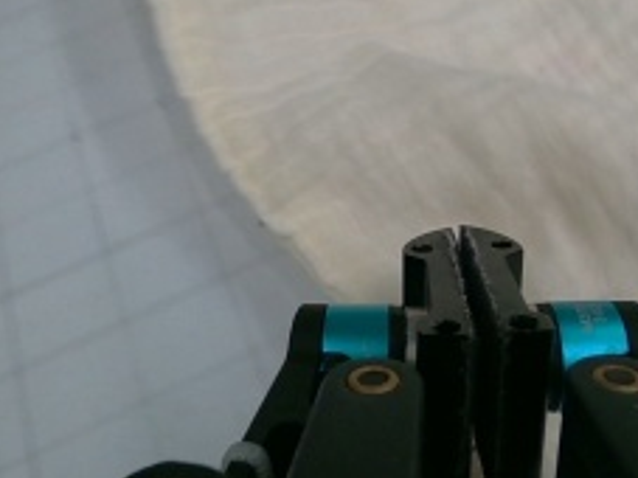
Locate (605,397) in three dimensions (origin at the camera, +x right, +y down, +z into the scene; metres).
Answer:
(0.031, 0.017, 0.063)

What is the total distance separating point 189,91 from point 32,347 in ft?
0.247

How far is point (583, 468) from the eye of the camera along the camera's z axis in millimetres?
64

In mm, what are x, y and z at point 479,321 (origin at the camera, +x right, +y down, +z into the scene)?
(23, 12, 87)

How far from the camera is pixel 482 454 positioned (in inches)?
3.22

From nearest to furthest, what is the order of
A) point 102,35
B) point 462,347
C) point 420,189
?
point 462,347 < point 420,189 < point 102,35

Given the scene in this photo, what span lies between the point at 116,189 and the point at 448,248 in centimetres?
9.4

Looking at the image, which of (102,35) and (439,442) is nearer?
(439,442)

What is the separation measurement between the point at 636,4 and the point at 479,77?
4.9 centimetres

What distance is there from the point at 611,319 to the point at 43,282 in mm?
124

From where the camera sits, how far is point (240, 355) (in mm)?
128

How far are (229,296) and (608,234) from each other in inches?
3.28

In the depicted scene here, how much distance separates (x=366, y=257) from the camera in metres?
0.131

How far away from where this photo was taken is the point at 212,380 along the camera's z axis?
0.415ft

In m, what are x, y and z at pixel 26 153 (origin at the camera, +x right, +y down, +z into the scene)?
(-0.076, -0.022, 0.171)

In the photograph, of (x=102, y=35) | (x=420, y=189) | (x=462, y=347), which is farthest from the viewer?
(x=102, y=35)

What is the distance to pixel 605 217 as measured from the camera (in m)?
0.127

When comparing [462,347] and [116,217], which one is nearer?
[462,347]

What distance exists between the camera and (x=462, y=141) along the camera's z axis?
0.143 m

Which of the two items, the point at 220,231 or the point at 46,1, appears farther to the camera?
the point at 46,1

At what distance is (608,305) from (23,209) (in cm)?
13.9

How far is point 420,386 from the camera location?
68 millimetres

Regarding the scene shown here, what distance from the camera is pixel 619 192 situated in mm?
129
